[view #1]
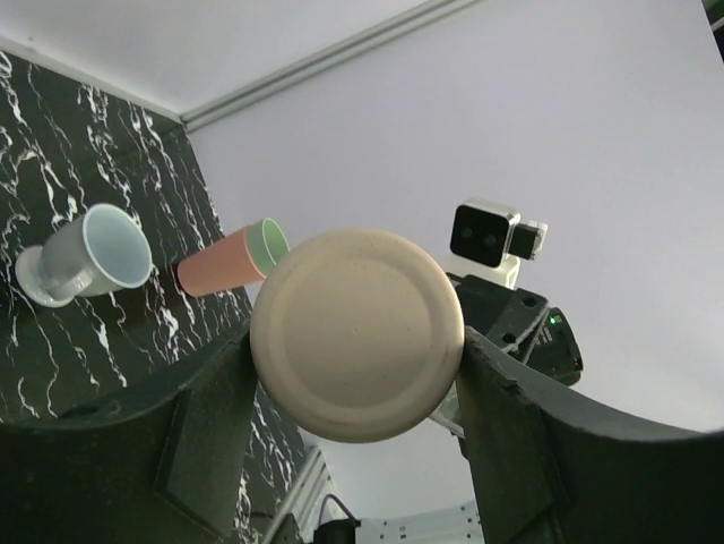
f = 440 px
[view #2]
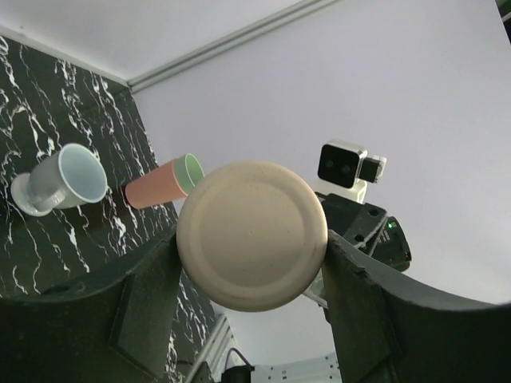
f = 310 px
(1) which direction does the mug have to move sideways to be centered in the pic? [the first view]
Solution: right
